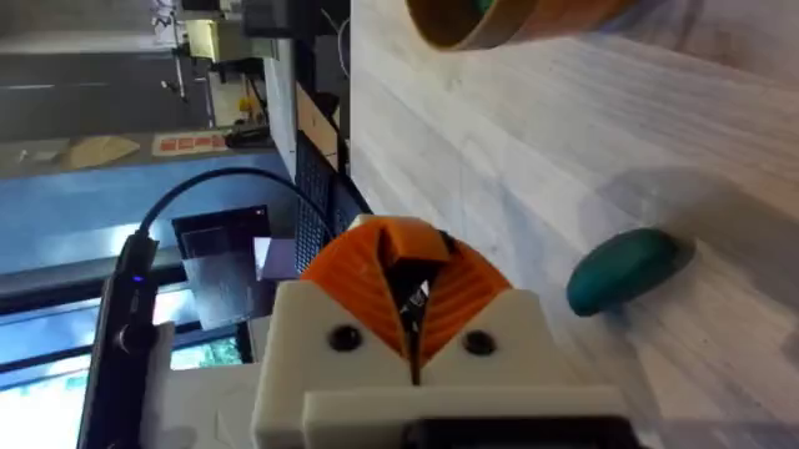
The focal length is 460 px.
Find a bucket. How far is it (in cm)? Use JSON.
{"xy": [458, 24], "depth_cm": 27.7}
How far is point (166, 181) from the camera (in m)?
2.819
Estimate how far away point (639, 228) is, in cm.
24.3
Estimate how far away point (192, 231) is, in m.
1.832
